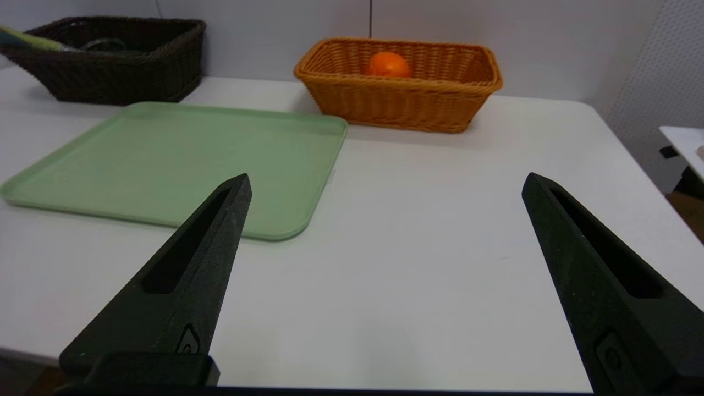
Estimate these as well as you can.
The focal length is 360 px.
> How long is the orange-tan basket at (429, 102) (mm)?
263 millimetres
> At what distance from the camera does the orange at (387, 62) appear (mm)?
549 millimetres
